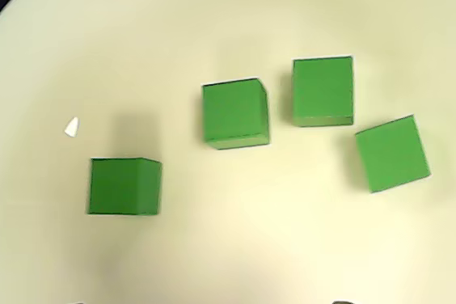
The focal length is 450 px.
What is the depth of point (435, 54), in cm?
17.1
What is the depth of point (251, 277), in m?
0.181
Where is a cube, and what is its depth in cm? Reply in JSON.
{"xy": [124, 184], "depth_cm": 16.8}
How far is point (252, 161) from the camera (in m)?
0.182
